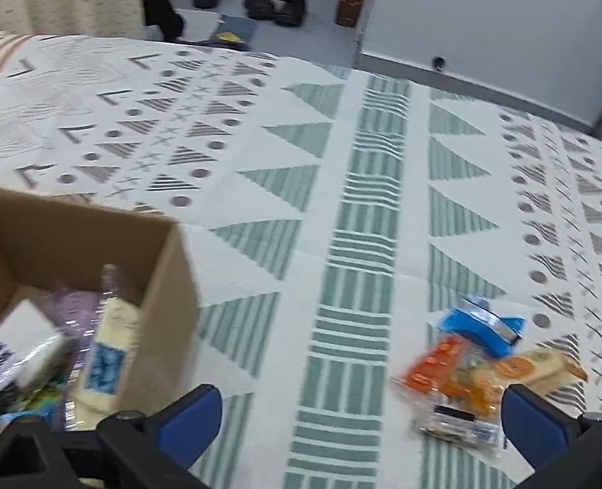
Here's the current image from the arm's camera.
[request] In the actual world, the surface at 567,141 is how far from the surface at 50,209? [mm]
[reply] 578 mm
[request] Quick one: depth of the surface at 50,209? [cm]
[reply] 23.8 cm
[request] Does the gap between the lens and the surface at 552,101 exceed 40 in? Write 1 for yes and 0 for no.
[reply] 1
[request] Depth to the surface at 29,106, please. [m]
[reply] 0.470 m
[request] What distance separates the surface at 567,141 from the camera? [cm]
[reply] 52.1 cm
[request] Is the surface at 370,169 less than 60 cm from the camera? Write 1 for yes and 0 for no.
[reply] 1
